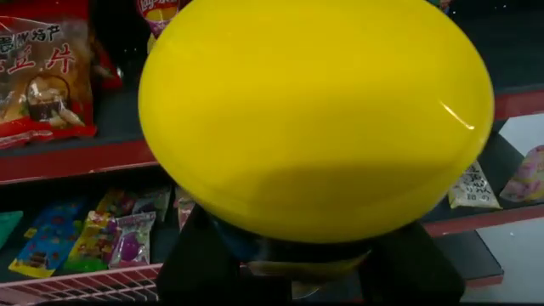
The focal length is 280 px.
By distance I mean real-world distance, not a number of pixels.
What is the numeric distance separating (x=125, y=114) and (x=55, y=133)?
0.10 metres

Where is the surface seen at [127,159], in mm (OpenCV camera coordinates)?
(-220, 2, 416)

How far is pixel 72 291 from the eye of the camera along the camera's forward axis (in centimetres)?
53.0

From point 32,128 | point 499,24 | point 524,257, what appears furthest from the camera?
point 524,257

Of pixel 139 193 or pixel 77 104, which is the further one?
pixel 139 193

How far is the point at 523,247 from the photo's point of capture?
117.8cm

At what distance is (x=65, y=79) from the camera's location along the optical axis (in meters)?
0.43

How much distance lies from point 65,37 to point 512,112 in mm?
736

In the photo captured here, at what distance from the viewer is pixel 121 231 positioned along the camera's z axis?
74.0 cm

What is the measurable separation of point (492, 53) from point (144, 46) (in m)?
0.70

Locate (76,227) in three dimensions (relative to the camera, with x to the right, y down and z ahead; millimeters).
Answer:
(-564, 198, 785)

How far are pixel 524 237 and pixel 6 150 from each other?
1.74m

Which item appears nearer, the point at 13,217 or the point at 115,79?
the point at 115,79

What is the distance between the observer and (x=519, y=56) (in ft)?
1.65

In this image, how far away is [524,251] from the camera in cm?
116.7

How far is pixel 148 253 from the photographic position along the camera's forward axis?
0.70m

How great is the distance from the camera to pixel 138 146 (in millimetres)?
410

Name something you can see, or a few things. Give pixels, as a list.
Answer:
- yellow-lidded can (314,119)
